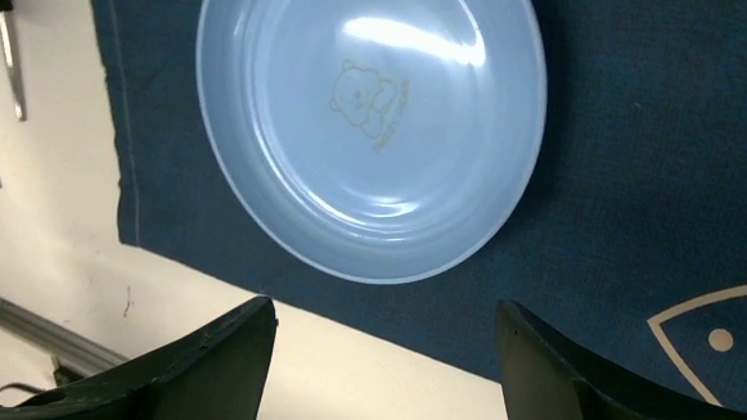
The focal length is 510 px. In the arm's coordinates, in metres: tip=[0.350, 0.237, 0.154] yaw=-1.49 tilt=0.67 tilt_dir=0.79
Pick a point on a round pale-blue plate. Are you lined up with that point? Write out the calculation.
Round pale-blue plate: at (372, 108)
Spot straight below the gripper: (498, 208)
Gap right in the image ≈ -0.080 m
Gap up in the image ≈ 0.040 m
Image right, in the arm's axes = (cos(yaw), sin(yaw)) = (cos(-1.49), sin(-1.49)) = (0.081, -0.997)
Image up, in the arm's axes = (-sin(yaw), cos(yaw)) = (0.997, 0.081)
Move = gap right × image right + gap up × image up = -0.080 × (0.081, -0.997) + 0.040 × (0.997, 0.081) = (0.033, 0.083) m
New position = tip + move = (0.350, 0.237) + (0.033, 0.083) = (0.383, 0.320) m
Distance to move = √(0.033² + 0.083²) = 0.089 m
Lined up (within 0.02 m)? 0.089 ≥ 0.02, so no
